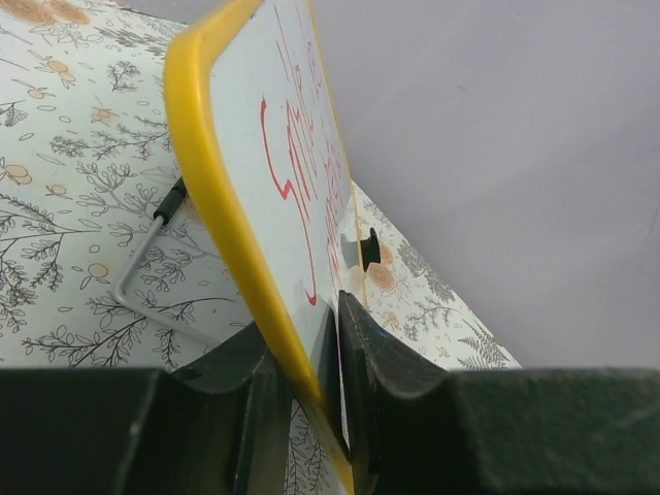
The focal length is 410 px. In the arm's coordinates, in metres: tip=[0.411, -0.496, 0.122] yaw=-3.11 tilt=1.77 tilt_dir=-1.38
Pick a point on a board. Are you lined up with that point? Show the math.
Board: at (260, 152)
Going straight down, the gripper lands at: (318, 300)
Error right in the image ~ -0.051 m
Error up in the image ~ -0.025 m, after correcting for the viewing angle (in raw pixels, the point is above the landing spot)
Image right, in the arm's axes = (cos(yaw), sin(yaw)) = (cos(-3.11), sin(-3.11)) = (-1.000, -0.032)
Image up, in the arm's axes = (-sin(yaw), cos(yaw)) = (0.032, -1.000)
Move = error right * image right + error up * image up = -0.051 * (-1.000, -0.032) + (-0.025) * (0.032, -1.000) = (0.050, 0.027) m
New position = tip + move = (0.411, -0.496) + (0.050, 0.027) = (0.461, -0.469) m
Length of the move = sqrt(0.050**2 + 0.027**2) = 0.057 m
Lined up (within 0.02 m)? 0.057 >= 0.02, so no
